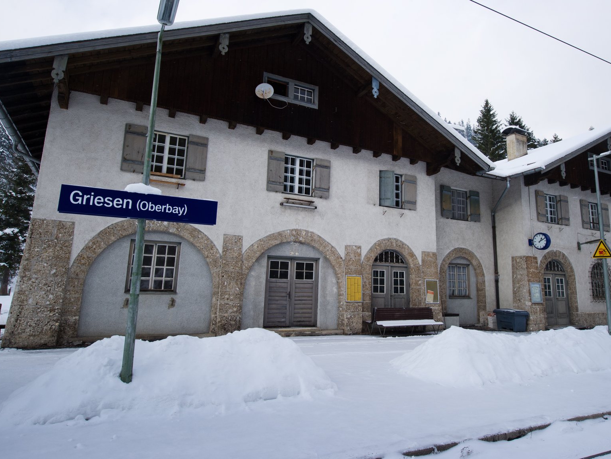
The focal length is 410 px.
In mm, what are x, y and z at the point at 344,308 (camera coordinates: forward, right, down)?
(11888, 1168, 2316)

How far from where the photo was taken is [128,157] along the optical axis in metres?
10.4

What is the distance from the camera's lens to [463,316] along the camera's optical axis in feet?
48.9

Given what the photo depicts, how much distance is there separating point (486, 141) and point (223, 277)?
29.7 metres

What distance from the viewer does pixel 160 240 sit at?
1052cm

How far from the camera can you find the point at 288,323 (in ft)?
38.1

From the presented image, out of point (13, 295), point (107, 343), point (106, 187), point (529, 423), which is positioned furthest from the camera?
point (106, 187)

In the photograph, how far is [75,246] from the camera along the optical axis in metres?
9.72

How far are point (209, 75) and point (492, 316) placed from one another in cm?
1252

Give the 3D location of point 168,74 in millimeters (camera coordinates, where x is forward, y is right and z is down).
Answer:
(10541, -3391, -3879)

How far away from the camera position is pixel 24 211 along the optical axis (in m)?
25.8

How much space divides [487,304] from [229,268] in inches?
401

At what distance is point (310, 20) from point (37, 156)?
9.59 m

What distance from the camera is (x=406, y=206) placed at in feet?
43.6

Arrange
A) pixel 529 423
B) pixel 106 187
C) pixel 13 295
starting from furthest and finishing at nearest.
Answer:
pixel 106 187, pixel 13 295, pixel 529 423

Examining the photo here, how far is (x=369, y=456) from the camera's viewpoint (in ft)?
10.8

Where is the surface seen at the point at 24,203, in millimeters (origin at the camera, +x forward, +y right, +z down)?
(25876, -16542, -1559)

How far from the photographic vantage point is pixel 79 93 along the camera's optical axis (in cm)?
1018

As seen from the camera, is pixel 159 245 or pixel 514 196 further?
pixel 514 196

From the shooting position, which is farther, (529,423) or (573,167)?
(573,167)

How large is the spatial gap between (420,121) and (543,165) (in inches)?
197

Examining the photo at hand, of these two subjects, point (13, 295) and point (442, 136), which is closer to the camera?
point (13, 295)

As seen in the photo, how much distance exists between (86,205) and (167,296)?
242 inches
